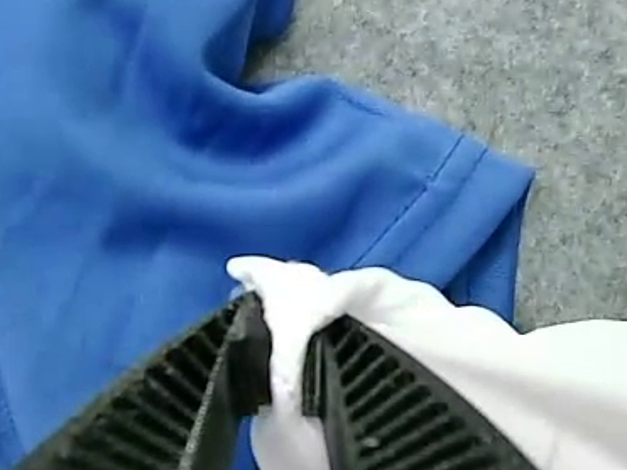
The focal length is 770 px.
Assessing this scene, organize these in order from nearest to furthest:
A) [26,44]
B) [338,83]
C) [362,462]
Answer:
[362,462] → [26,44] → [338,83]

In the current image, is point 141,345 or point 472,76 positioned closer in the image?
point 141,345

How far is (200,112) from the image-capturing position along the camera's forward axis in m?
0.151

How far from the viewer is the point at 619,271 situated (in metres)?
0.188

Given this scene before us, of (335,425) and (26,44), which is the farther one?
(26,44)

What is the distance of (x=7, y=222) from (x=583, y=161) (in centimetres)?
13.5

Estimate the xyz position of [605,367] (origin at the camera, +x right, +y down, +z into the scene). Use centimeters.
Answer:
(5.6, 2.5, 15.0)

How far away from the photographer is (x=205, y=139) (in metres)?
0.153

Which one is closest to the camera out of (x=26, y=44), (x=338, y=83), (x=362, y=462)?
(x=362, y=462)

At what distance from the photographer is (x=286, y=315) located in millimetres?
130

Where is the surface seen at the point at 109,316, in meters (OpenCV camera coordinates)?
(-0.038, 0.015, 0.143)

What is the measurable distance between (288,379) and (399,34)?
103 mm

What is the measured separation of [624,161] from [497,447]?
0.405ft

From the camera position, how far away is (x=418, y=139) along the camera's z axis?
6.49 inches

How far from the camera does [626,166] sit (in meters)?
0.194

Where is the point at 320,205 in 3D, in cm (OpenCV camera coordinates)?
(0.1, -0.6, 15.3)

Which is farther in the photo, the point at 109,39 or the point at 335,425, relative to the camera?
the point at 109,39

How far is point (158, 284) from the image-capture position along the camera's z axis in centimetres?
14.5

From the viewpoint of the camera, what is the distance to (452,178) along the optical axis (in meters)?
0.163

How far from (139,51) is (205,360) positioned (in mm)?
63

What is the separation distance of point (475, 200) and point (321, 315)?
0.051 meters

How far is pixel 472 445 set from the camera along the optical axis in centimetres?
9.5

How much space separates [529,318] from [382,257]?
47 millimetres
